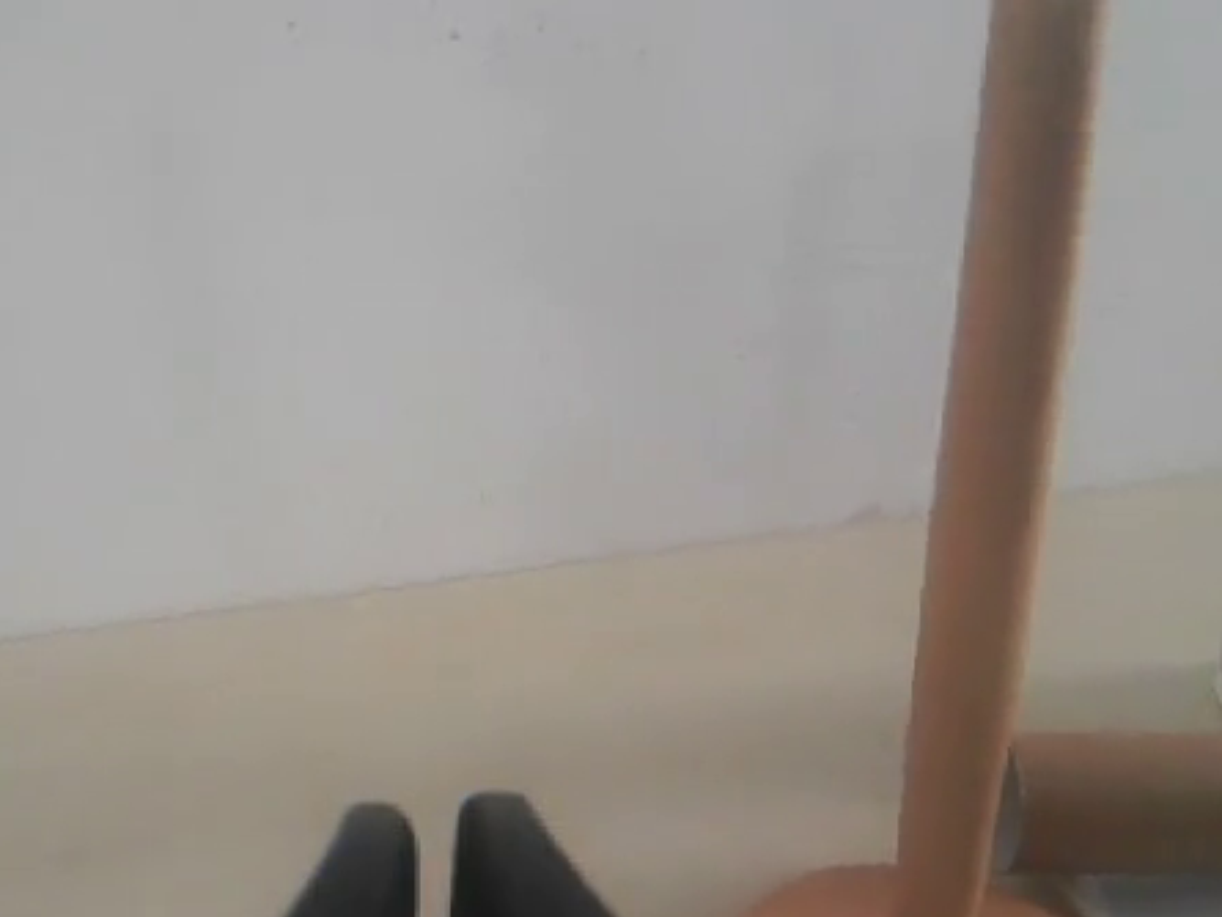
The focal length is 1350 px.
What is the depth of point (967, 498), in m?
0.332
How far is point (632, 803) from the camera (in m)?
0.550
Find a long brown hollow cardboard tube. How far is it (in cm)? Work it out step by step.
Position in the image: (1099, 803)
Endpoints: (1154, 734), (1154, 871)
Apparent size = 871 − 734 = 137 px
Physical size ≈ 4.7 cm
Distance from the camera = focal length × physical size ÷ apparent size = 1350 × 4.7 ÷ 137 = 46.3 cm
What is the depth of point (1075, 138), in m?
0.301
